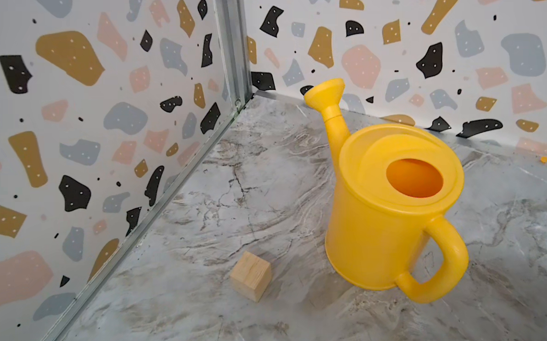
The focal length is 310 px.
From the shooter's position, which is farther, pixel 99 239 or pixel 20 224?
pixel 99 239

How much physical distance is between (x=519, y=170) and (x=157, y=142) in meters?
0.474

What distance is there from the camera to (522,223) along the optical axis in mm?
344

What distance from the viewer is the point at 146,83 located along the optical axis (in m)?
0.394

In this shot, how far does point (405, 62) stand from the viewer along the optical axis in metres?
0.435

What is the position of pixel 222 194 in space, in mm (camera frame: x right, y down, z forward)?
(-66, 31, 394)

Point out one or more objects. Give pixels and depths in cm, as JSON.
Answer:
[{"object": "wooden cube", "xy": [251, 275], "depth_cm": 28.4}, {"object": "yellow watering can", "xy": [386, 218], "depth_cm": 22.8}]

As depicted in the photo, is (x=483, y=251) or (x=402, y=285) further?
(x=483, y=251)

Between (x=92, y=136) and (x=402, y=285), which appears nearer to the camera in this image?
(x=402, y=285)

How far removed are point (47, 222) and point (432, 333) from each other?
0.390m

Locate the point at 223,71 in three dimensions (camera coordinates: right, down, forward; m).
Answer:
(-0.083, -0.150, 0.534)

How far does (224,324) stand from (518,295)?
28.7 centimetres

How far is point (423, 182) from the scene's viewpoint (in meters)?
0.249

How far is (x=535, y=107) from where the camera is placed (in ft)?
1.318

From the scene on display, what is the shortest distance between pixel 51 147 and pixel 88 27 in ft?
0.376

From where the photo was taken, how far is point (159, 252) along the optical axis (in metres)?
0.339

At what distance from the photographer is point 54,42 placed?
290 millimetres

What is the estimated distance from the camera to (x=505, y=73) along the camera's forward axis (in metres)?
0.393
